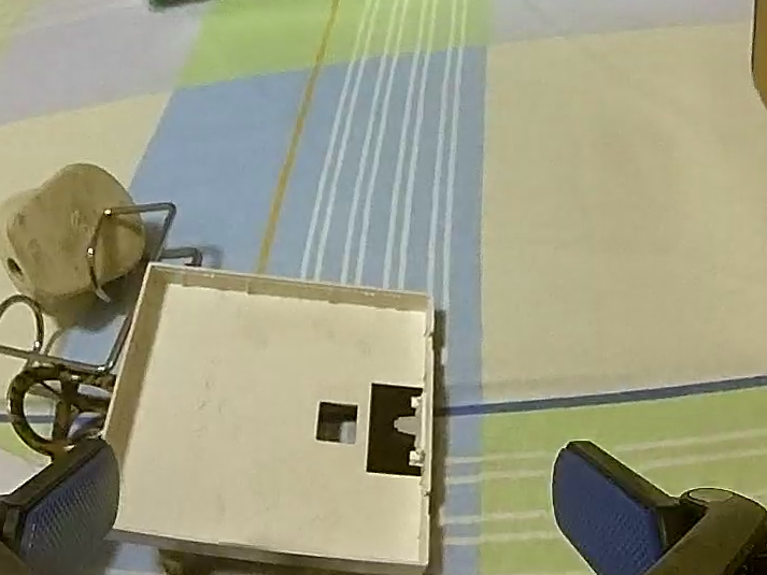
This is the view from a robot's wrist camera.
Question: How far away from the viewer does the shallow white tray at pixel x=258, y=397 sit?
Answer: about 0.223 meters

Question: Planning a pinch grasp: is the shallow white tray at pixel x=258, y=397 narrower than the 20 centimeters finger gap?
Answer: yes

